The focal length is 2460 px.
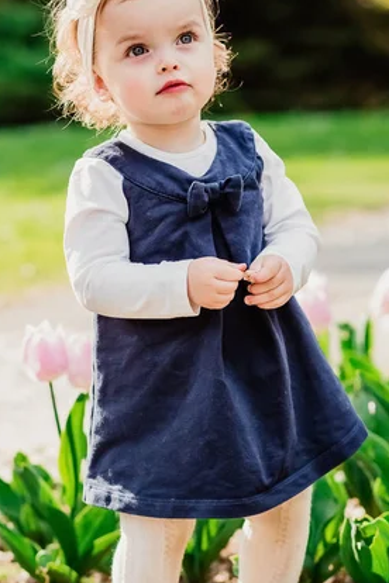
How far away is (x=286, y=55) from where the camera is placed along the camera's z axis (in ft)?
120

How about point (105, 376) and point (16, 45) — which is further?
point (16, 45)

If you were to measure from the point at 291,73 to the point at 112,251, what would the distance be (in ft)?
104

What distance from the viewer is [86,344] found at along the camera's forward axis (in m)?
5.20

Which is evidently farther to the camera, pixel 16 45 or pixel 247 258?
pixel 16 45

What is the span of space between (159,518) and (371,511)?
140 cm

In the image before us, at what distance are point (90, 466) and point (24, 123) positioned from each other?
29.8m

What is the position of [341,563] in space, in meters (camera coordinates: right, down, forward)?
(0.31, 0.57, 5.17)

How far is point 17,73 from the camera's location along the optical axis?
33889mm

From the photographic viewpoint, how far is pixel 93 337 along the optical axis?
176 inches

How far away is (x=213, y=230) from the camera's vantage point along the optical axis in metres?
4.41

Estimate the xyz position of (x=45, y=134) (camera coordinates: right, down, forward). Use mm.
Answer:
(-1752, -1851, 28937)

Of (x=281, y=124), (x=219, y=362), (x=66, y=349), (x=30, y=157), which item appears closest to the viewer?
(x=219, y=362)

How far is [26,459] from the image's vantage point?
554 cm

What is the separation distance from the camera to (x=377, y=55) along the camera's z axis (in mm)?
36729

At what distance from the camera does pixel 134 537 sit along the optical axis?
4.37 m

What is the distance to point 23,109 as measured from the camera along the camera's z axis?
1337 inches

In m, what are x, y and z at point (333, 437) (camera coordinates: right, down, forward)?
(0.25, 0.27, 4.52)

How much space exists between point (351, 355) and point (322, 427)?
1410 millimetres

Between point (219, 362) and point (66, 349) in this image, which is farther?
point (66, 349)

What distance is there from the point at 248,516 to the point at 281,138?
21.3 meters

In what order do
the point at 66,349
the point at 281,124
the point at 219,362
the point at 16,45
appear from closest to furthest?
the point at 219,362 < the point at 66,349 < the point at 281,124 < the point at 16,45

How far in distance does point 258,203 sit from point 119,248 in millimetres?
409
